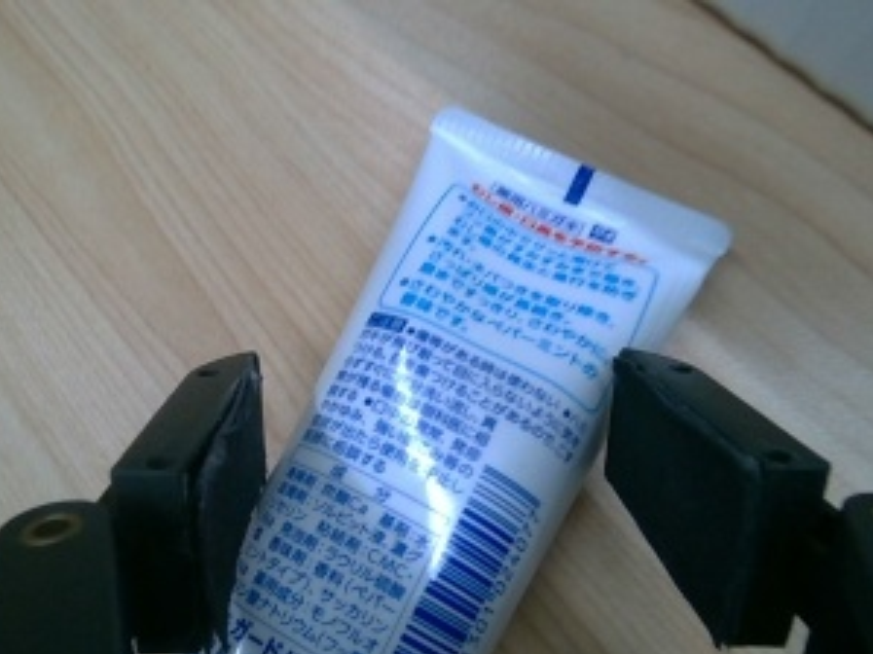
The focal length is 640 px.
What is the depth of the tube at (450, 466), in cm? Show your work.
Physical size ≈ 4.3 cm
Opposite edges: (315, 402), (560, 519)
Size in pixels = √((560 - 315)² + (519 - 402)²) = 272 px
Depth = focal length · physical size / size in pixels = 640 · 4.3 / 272 = 10.1 cm
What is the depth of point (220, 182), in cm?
14.2
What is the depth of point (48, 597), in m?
0.053
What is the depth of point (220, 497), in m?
0.071
